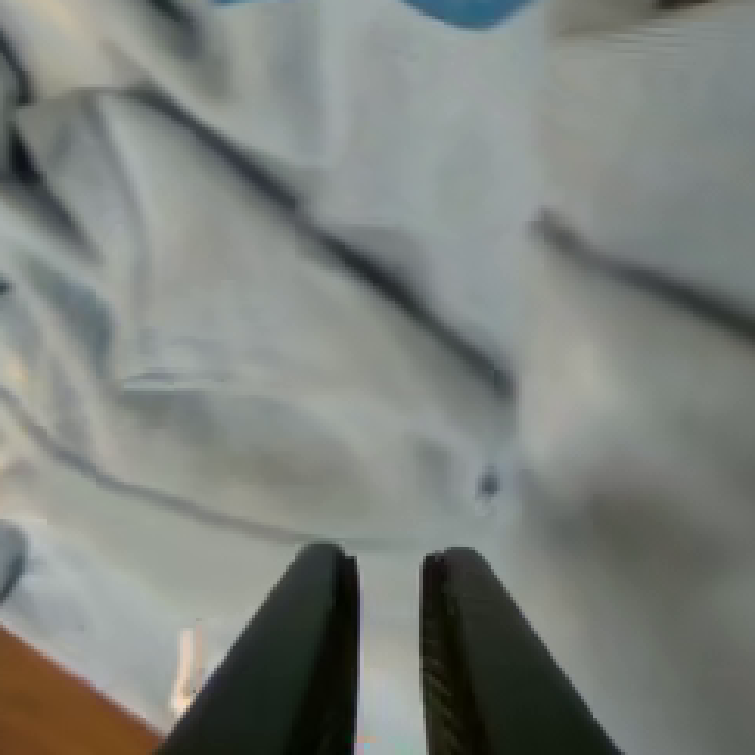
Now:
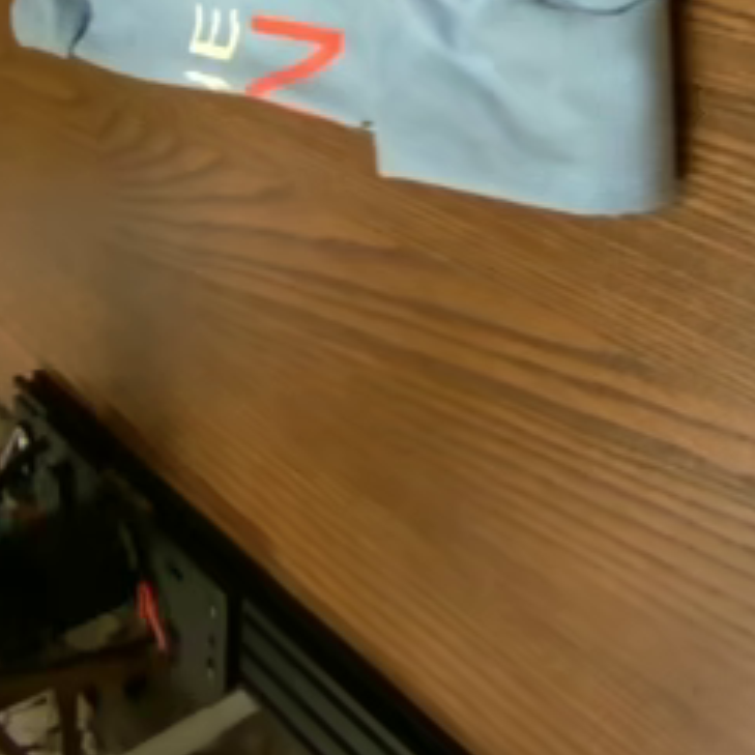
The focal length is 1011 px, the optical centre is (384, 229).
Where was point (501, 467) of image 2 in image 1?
out of view
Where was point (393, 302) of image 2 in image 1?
out of view
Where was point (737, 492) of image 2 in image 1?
out of view
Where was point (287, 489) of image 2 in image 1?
out of view
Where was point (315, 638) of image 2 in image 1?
out of view
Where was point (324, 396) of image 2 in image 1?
out of view
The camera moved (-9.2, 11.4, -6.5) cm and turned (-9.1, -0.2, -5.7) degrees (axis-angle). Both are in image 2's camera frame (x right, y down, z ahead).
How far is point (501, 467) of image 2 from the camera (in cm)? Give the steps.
Match in image 1: out of view, so can't triangulate
Depth ≈ 37.7 cm
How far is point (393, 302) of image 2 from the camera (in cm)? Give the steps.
Match in image 1: out of view, so can't triangulate
Depth ≈ 40.3 cm
